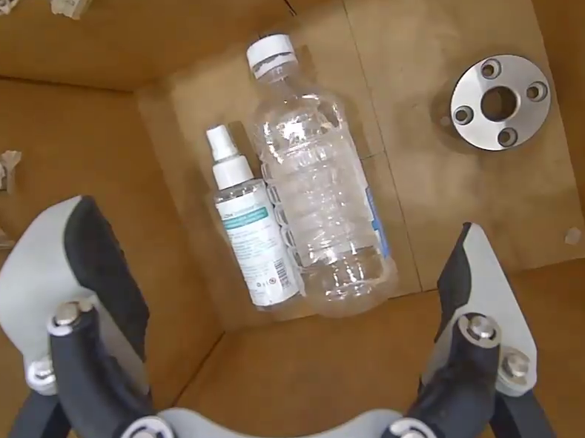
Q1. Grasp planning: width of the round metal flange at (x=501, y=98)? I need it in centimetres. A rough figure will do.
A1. About 6 centimetres.

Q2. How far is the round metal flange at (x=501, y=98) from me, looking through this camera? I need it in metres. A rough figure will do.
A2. That's 0.21 metres.

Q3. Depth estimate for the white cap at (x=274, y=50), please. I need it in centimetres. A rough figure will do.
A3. Around 22 centimetres.

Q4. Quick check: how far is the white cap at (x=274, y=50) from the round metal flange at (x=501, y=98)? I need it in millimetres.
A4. Roughly 142 millimetres.

